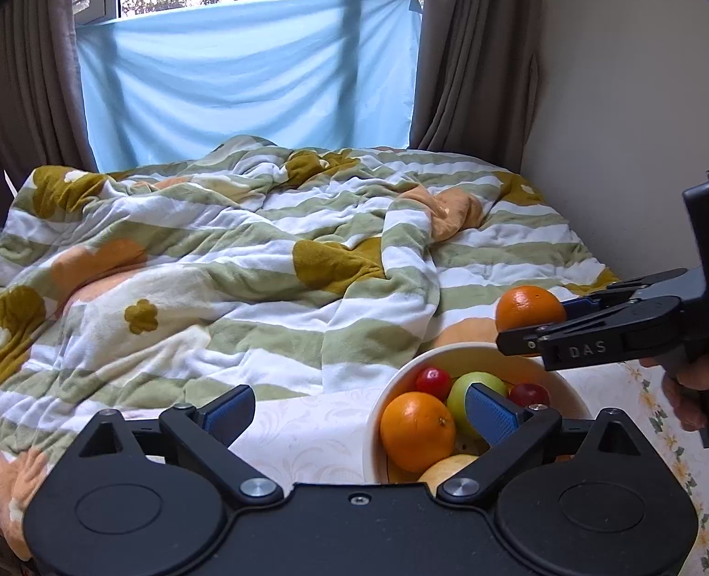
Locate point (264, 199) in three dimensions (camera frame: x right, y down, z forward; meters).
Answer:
(-0.234, -0.234, 0.861)

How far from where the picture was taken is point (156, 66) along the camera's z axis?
913mm

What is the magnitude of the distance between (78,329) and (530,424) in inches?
27.17

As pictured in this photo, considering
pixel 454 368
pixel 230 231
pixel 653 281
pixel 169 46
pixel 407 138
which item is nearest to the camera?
pixel 653 281

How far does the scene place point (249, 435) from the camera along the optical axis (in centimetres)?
24.7

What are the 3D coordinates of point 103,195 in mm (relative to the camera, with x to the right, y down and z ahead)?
(-593, -231, 637)

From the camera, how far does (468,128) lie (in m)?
1.199

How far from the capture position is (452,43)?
3.093 ft

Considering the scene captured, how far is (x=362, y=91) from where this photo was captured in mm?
1188

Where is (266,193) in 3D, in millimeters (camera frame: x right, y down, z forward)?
(-232, -253, 871)

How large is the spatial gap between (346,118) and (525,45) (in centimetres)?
76.0

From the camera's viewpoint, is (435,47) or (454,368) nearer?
(454,368)

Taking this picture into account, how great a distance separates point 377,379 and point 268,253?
320 mm

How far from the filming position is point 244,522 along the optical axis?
1.92 inches

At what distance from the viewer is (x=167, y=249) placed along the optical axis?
664mm

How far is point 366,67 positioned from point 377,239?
0.846 m

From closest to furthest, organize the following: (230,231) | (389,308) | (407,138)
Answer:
(389,308) → (230,231) → (407,138)

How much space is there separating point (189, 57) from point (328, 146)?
0.674 metres

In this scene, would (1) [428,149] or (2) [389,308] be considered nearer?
(2) [389,308]

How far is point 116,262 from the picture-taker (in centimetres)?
59.7

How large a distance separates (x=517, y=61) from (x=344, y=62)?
2.121 ft

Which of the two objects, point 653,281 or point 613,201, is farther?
point 613,201

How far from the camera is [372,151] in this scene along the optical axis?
1088mm
